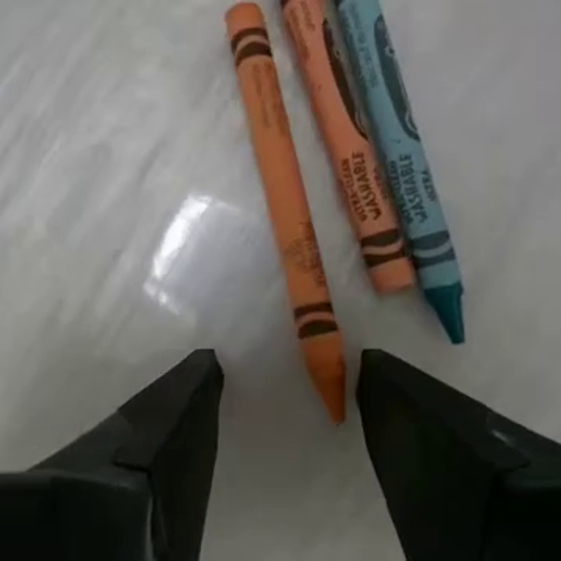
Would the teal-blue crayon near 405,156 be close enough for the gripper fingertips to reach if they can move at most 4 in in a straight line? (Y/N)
Y
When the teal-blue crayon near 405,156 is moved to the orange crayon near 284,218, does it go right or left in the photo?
left
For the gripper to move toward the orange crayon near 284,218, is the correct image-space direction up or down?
up
